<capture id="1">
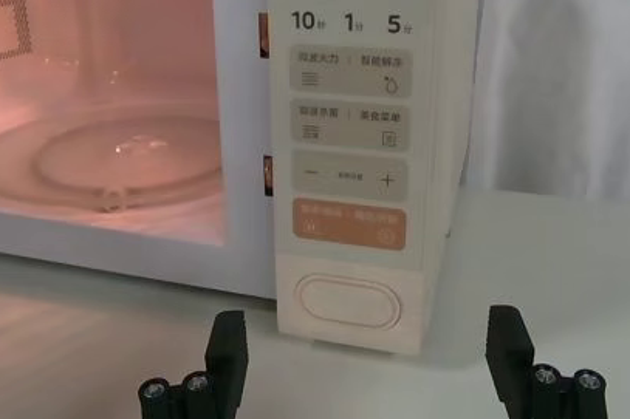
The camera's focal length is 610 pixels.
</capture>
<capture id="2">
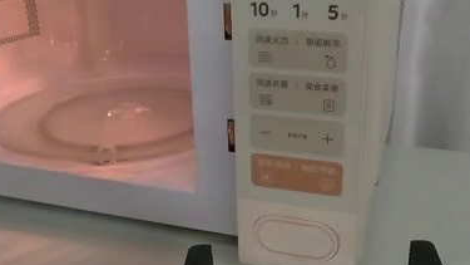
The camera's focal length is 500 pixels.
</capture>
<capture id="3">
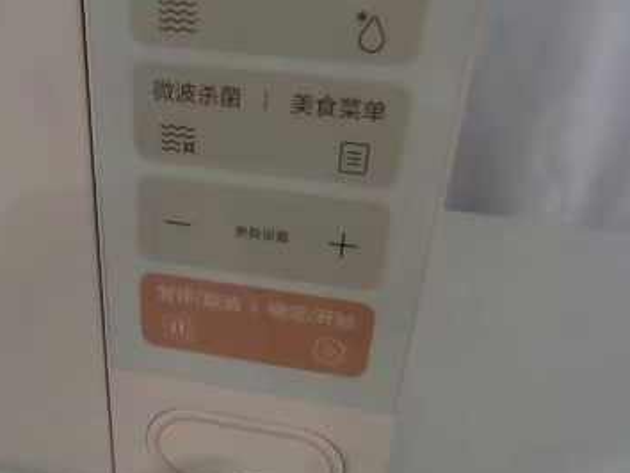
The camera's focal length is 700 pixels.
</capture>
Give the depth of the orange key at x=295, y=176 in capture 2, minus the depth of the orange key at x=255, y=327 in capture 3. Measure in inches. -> 5.3 inches
